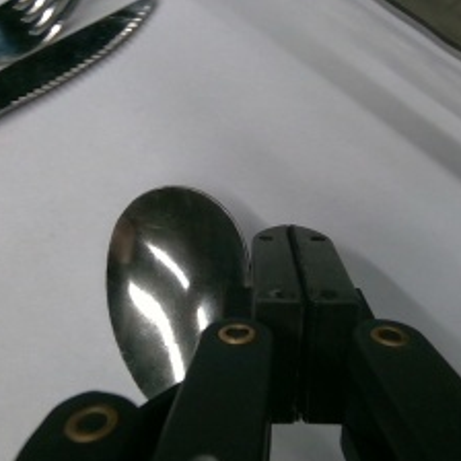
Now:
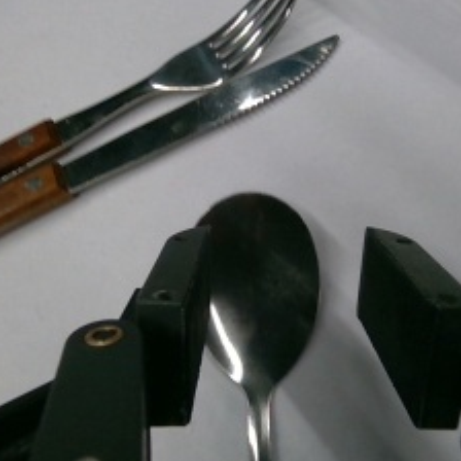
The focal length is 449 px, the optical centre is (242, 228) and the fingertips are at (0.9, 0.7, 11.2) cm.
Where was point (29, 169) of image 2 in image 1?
out of view
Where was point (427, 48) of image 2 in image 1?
[249, 7]
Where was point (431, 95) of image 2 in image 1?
[252, 60]
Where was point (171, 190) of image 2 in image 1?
out of view
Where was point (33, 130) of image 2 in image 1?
out of view
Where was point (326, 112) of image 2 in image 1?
[143, 82]
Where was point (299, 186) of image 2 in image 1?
[116, 167]
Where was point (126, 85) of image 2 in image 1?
out of view
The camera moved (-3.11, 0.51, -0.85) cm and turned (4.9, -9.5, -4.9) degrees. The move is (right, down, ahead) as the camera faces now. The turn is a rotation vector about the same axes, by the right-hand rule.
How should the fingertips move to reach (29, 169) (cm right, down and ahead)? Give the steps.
Same point in image 1: out of view, so can't triangulate
Depth by eye: about 15.4 cm
Right of the camera = (x - centre x) * depth / focal length = (29 - 242) * 15.4 / 449 = -7.3 cm
Down from the camera = (y - centre y) * depth / focal length = (169 - 228) * 15.4 / 449 = -2.0 cm
From the fingertips = (right, down, depth) - fingertips = (-7.3, -2.0, 15.4) - (0.9, 0.7, 11.2) = (-8.2, -2.7, 4.2) cm
Would the fingertips close on that exact spot? no
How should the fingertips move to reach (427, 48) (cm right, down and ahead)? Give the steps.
Same point in image 1: (249, 7)
Lens distortion: small
Corrected for the turn = (249, 7) rotated by (-4.9, 9.5, 4.9) degrees = (340, 54)
Parallax in x = 340 - 427 = -87 px
Pixels from centre = 340 - 242 = 98 px
Depth = (focal length * move right - pixels from centre * move ahead) / parallax = (449 * (-3.11) - 98 * (-0.85)) / (-87) = (-1396.39 - (-83.3)) / (-87) = -1313.09 / (-87) = 15.1 cm
Right of the camera = (x - centre x) * depth / focal length = (427 - 242) * 15.1 / 449 = 6.2 cm
Down from the camera = (y - centre y) * depth / focal length = (48 - 228) * 15.1 / 449 = -6.1 cm
From the fingertips = (right, down, depth) - fingertips = (6.2, -6.1, 15.1) - (0.9, 0.7, 11.2) = (5.3, -6.8, 3.9) cm
Would the fingertips close on that exact spot? no
